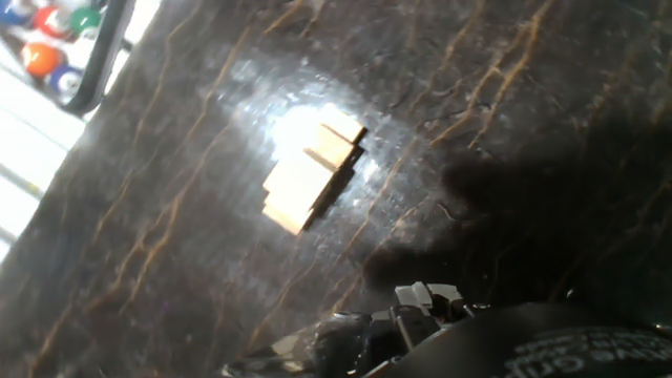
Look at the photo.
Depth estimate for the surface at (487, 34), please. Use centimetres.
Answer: 34.2 cm
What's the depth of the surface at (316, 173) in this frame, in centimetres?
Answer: 29.6 cm
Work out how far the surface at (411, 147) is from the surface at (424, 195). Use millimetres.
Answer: 37 mm
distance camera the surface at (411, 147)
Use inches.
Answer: 13.8 in
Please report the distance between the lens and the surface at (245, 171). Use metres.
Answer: 0.359 m
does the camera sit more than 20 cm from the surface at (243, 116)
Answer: yes
